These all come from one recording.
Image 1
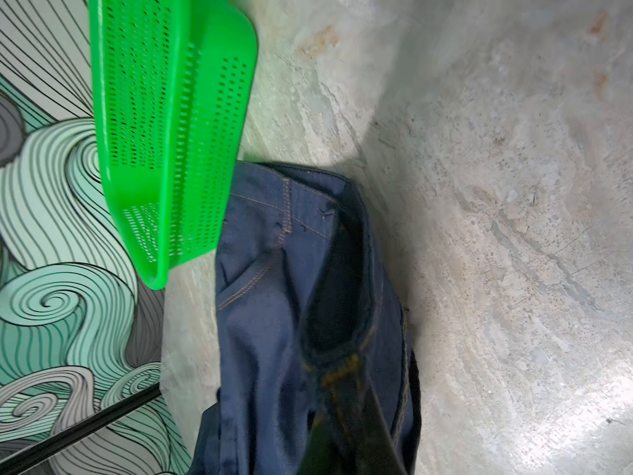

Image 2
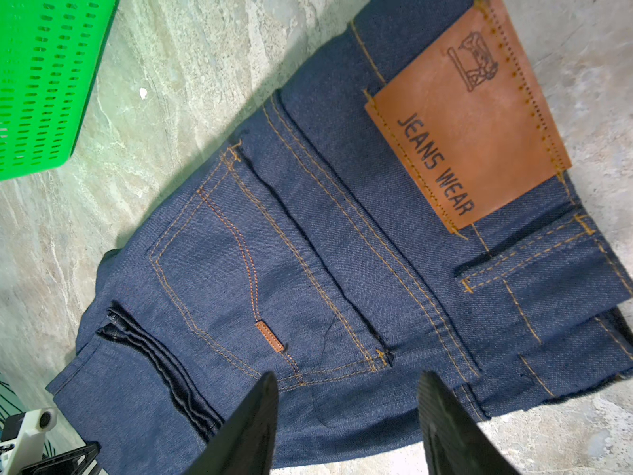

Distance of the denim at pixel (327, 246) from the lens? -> It's roughly 153 mm from the lens.
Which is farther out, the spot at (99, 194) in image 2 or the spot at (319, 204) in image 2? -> The spot at (99, 194) in image 2 lies farther out.
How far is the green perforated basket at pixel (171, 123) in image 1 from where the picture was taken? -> Depth: 262 mm.
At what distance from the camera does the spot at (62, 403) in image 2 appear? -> I'd estimate 440 mm.
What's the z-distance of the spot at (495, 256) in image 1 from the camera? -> Estimated at 169 mm.
